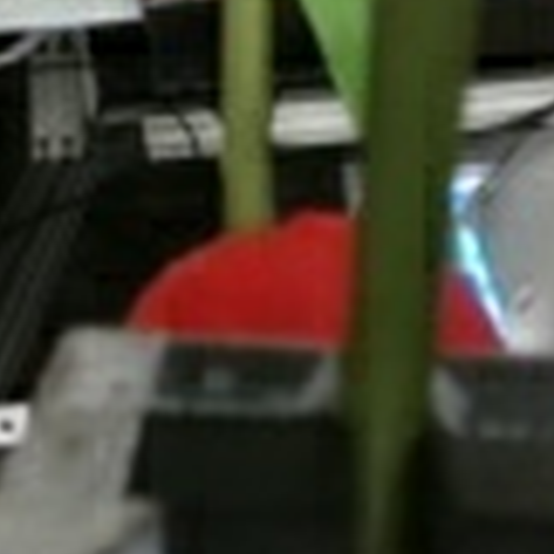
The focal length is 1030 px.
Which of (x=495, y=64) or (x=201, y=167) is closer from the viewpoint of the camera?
(x=495, y=64)

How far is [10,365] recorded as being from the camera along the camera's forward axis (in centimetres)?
76.3

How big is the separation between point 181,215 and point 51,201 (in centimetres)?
36.1

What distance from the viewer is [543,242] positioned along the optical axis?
426 mm

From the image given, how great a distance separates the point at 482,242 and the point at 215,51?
0.180 metres

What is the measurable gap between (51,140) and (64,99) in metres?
0.049

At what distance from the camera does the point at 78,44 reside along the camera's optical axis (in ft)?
3.921

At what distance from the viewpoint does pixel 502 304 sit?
0.431 m

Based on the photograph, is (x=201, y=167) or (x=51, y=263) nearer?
(x=51, y=263)

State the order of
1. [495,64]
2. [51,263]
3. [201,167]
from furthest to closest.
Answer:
1. [201,167]
2. [495,64]
3. [51,263]

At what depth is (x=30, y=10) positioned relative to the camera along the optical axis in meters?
0.350

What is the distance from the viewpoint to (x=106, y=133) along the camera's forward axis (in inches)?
46.82

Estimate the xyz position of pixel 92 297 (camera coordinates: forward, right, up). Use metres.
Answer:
(1.276, -0.225, -0.025)

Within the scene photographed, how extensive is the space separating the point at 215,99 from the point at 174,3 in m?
0.874

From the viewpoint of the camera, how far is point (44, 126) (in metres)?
1.124

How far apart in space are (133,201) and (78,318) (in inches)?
6.43

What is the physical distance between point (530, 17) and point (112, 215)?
0.603 meters

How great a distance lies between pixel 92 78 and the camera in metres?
1.169

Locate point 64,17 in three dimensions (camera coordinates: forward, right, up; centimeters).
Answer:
(35.1, -7.0, 8.7)

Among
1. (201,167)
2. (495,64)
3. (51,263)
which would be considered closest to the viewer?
(51,263)

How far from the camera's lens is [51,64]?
3.712 ft

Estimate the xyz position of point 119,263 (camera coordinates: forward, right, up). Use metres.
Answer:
(1.290, -0.194, 0.017)
